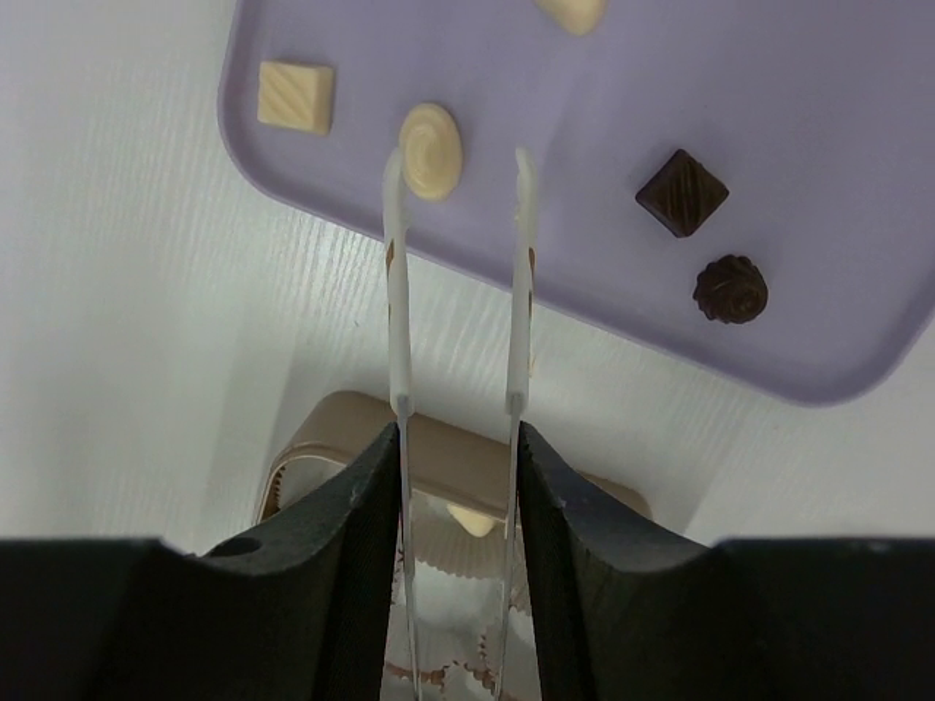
Sideways, where's the purple tray at pixel (818, 132) compared to the fingertips? Answer in inches.
5.7 right
What forward distance along the gripper's pointing direction separates the fingertips from the purple tray at pixel (818, 132)? Answer in inches. Leave out the unit.
5.2
